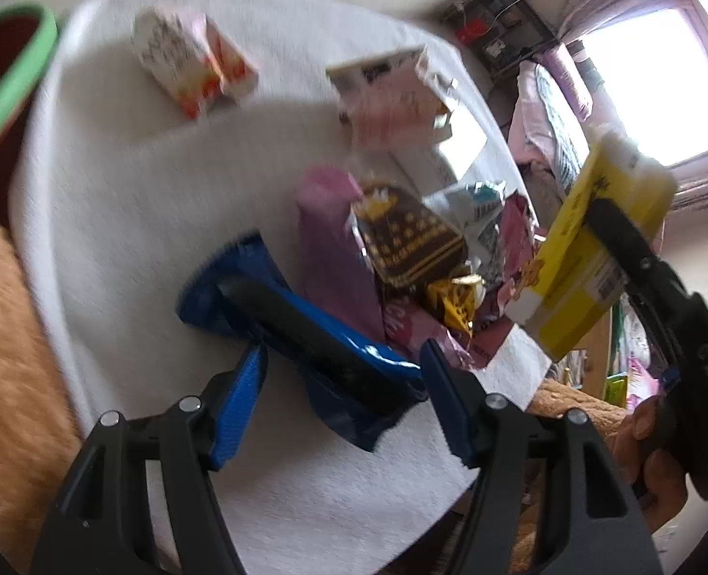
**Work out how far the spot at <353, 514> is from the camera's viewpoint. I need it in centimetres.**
15.7 centimetres

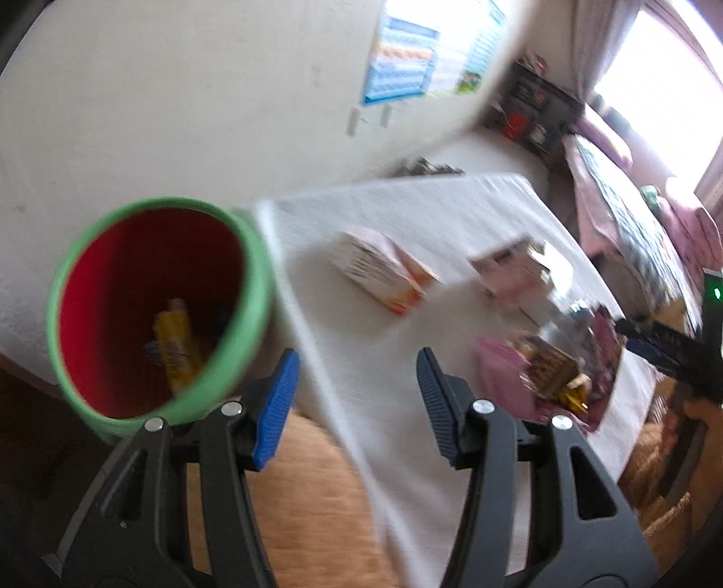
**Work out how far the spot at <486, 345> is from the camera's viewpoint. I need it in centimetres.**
22.5 centimetres

